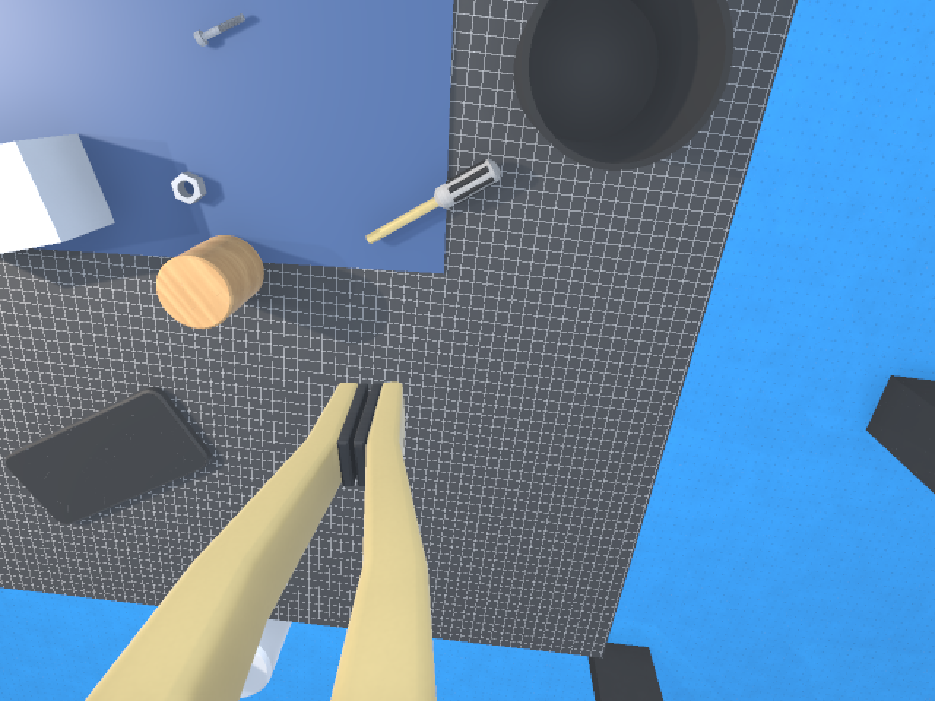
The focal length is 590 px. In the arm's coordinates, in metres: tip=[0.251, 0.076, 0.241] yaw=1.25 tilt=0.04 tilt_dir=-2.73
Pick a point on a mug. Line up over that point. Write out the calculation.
Mug: at (623, 76)
Going straight down, the gripper lands at: (447, 207)
Offset right in the picture ≈ 0.099 m
Offset up in the picture ≈ 0.072 m
Picture right, in the arm's axes = (cos(yaw), sin(yaw)) = (cos(1.25), sin(1.25)) = (0.315, 0.949)
Picture up, in the arm's axes = (-sin(yaw), cos(yaw)) = (-0.949, 0.315)
Move = offset right * picture right + offset up * picture up = 0.099 * (0.315, 0.949) + 0.072 * (-0.949, 0.315) = (-0.037, 0.117) m
New position = tip + move = (0.251, 0.076) + (-0.037, 0.117) = (0.214, 0.193) m
Length of the move = sqrt((-0.037)^2 + 0.117^2) = 0.123 m
Lined up before the move (within 0.02 m)? 0.123 >= 0.02, so no
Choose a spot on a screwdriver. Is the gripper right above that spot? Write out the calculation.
Screwdriver: at (447, 194)
Going straight down, the gripper lands at: (447, 207)
Offset right in the picture ≈ 0.001 m
Offset up in the picture ≈ 0.010 m
Picture right, in the arm's axes = (cos(yaw), sin(yaw)) = (cos(1.25), sin(1.25)) = (0.315, 0.949)
Picture up, in the arm's axes = (-sin(yaw), cos(yaw)) = (-0.949, 0.315)
Move = offset right * picture right + offset up * picture up = 0.001 * (0.315, 0.949) + 0.010 * (-0.949, 0.315) = (-0.009, 0.004) m
New position = tip + move = (0.251, 0.076) + (-0.009, 0.004) = (0.242, 0.080) m
Length of the move = sqrt((-0.009)^2 + 0.004^2) = 0.010 m
Lined up (within 0.02 m)? 0.010 < 0.02, so yes
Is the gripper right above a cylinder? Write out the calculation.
Cylinder: at (209, 281)
Going straight down, the gripper lands at: (447, 207)
Offset right in the picture ≈ -0.132 m
Offset up in the picture ≈ -0.030 m
Picture right, in the arm's axes = (cos(yaw), sin(yaw)) = (cos(1.25), sin(1.25)) = (0.315, 0.949)
Picture up, in the arm's axes = (-sin(yaw), cos(yaw)) = (-0.949, 0.315)
Move = offset right * picture right + offset up * picture up = -0.132 * (0.315, 0.949) + (-0.030) * (-0.949, 0.315) = (-0.013, -0.135) m
New position = tip + move = (0.251, 0.076) + (-0.013, -0.135) = (0.238, -0.059) m
Length of the move = sqrt((-0.013)^2 + (-0.135)^2) = 0.136 m
Lined up (within 0.02 m)? 0.136 >= 0.02, so no
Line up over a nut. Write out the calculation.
Nut: at (181, 190)
Going straight down, the gripper lands at: (447, 207)
Offset right in the picture ≈ -0.162 m
Offset up in the picture ≈ 0.012 m
Picture right, in the arm's axes = (cos(yaw), sin(yaw)) = (cos(1.25), sin(1.25)) = (0.315, 0.949)
Picture up, in the arm's axes = (-sin(yaw), cos(yaw)) = (-0.949, 0.315)
Move = offset right * picture right + offset up * picture up = -0.162 * (0.315, 0.949) + 0.012 * (-0.949, 0.315) = (-0.062, -0.150) m
New position = tip + move = (0.251, 0.076) + (-0.062, -0.150) = (0.189, -0.074) m
Length of the move = sqrt((-0.062)^2 + (-0.150)^2) = 0.162 m
Lined up before the move (within 0.02 m)? 0.162 >= 0.02, so no
